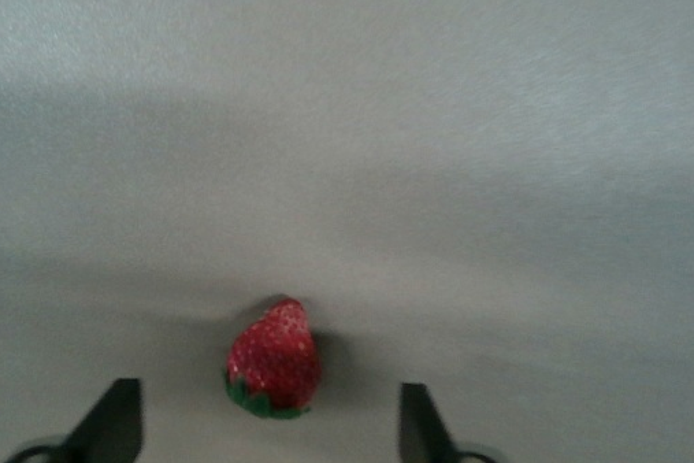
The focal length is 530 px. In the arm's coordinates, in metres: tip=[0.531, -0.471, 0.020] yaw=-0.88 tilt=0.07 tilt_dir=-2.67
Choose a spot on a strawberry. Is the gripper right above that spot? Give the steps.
Strawberry: at (274, 365)
Where the gripper would land: (271, 413)
Error right in the image ≈ 0.001 m
Error up in the image ≈ 0.015 m
Image right, in the arm's axes = (cos(yaw), sin(yaw)) = (cos(-0.88), sin(-0.88)) = (0.637, -0.771)
Image up, in the arm's axes = (-sin(yaw), cos(yaw)) = (0.771, 0.637)
Move = error right · image right + error up · image up = 0.001 · (0.637, -0.771) + 0.015 · (0.771, 0.637) = (0.012, 0.009) m
Target = tip + move = (0.531, -0.471) + (0.012, 0.009) = (0.543, -0.462) m
Length of the move = √(0.012² + 0.009²) = 0.015 m
Lined up (within 0.02 m)? 0.015 < 0.02, so yes
